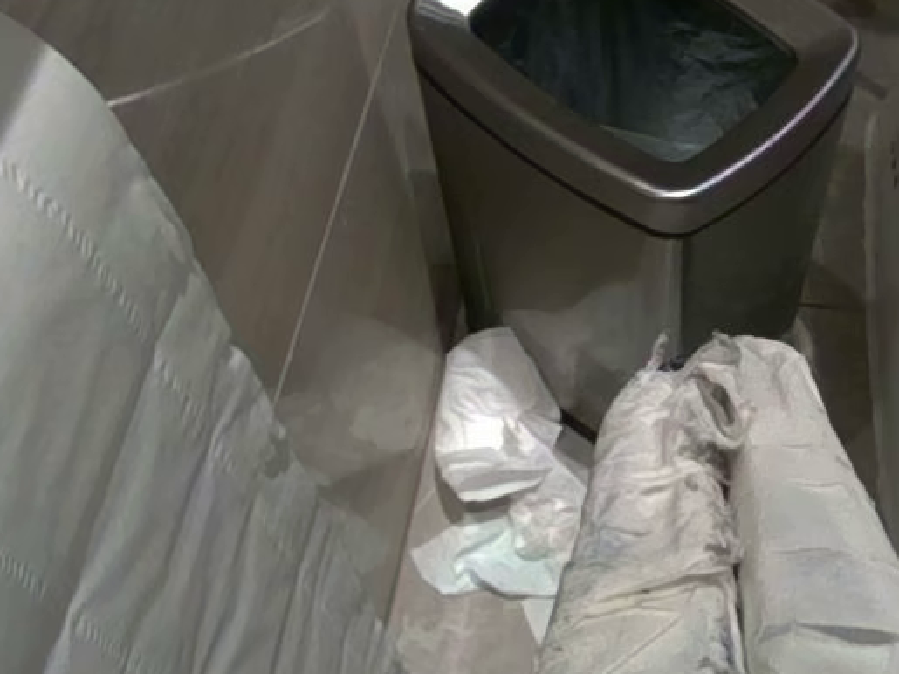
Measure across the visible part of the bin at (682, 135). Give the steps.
Actual size ≈ 24.8 cm
Endpoints: (442, 187), (846, 100)
Size in pixels = √((846 - 442)² + (187 - 100)²) = 413 px
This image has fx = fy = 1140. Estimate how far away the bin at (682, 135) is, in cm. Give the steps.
Depth = focal length · actual size / size in pixels = 1140 · 24.8 / 413 = 68.5 cm
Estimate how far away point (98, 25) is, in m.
0.359
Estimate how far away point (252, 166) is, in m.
0.489
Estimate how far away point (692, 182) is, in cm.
57.9
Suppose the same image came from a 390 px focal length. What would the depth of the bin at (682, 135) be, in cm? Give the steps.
Depth = focal length · actual size / size in pixels = 390 · 24.8 / 413 = 23.4 cm
